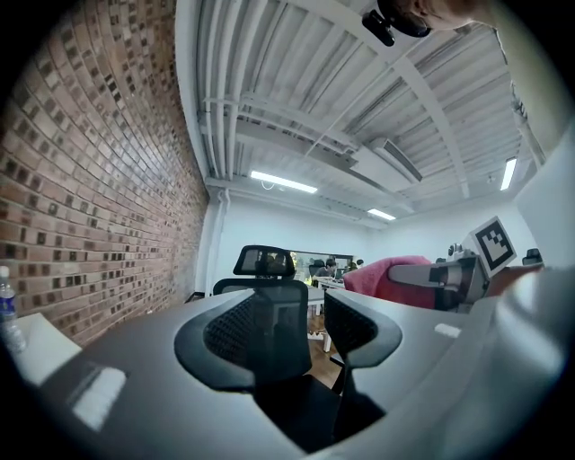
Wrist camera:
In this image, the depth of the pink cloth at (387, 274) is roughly 174 mm.
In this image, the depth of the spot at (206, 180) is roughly 2347 mm.
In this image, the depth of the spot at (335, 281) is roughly 2387 mm.
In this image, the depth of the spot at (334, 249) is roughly 4146 mm.
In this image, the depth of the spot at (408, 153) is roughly 1709 mm.
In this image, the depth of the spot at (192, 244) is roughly 2222 mm.
